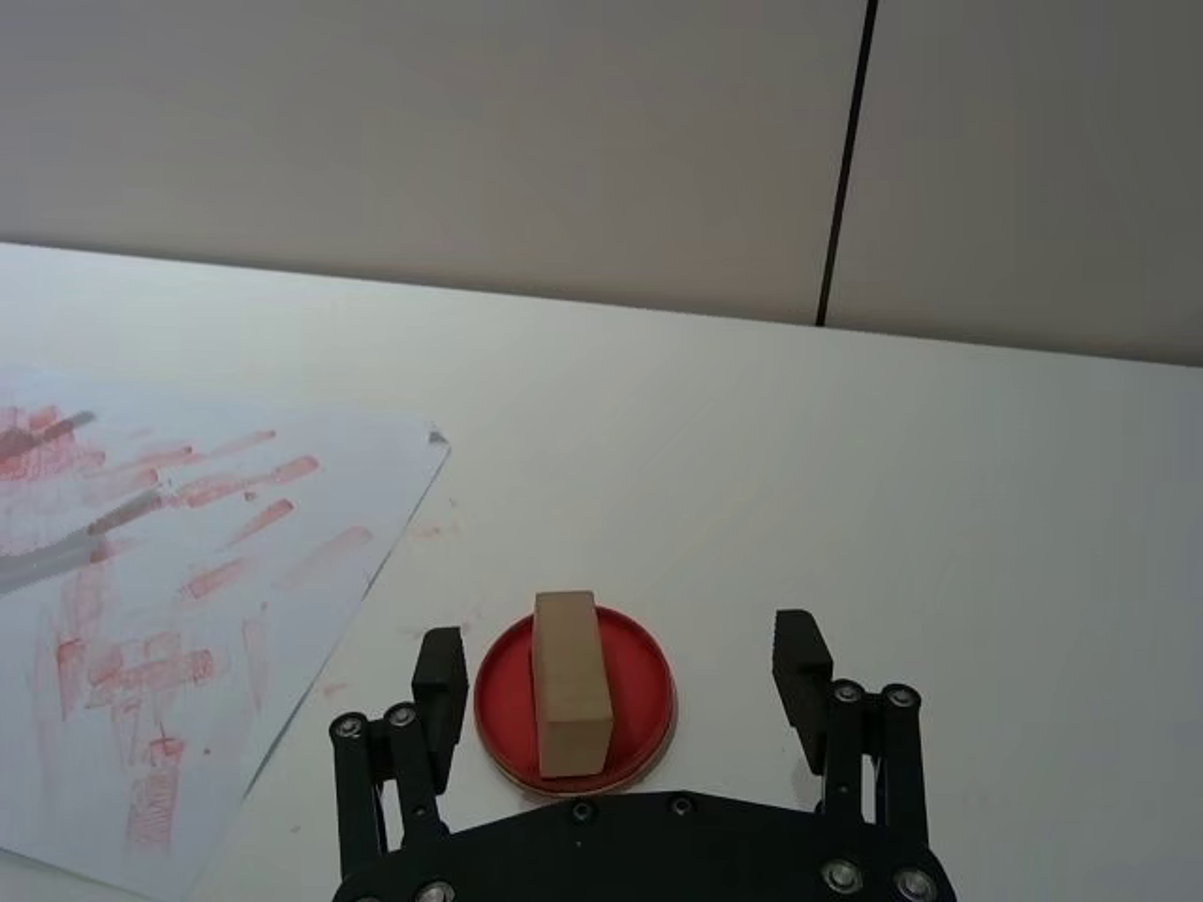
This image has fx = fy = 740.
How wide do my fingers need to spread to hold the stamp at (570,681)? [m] 0.023m
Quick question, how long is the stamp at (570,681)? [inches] 2.1in
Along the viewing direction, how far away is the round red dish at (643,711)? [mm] 243mm
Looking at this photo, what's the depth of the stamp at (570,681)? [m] 0.214m
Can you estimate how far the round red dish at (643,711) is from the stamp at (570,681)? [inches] 1.6in
